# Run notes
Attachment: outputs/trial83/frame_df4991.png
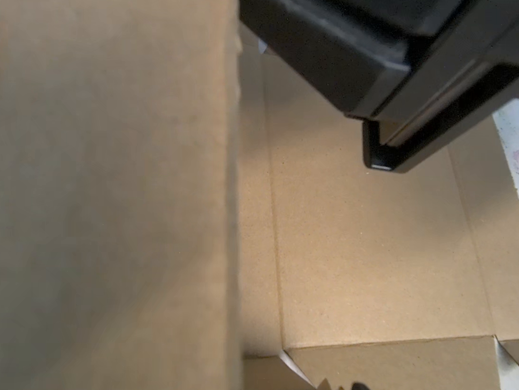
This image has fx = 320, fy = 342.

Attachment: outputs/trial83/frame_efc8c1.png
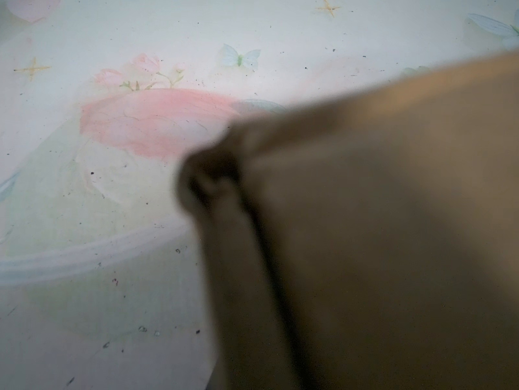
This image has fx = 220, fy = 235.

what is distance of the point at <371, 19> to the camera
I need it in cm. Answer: 30.2
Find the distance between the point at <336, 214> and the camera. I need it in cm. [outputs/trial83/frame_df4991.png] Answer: 20.8
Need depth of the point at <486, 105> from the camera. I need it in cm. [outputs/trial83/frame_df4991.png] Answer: 7.9
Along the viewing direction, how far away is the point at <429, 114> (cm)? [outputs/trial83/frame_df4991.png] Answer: 9.0
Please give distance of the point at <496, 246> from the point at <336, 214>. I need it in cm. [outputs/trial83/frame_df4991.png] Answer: 12.0
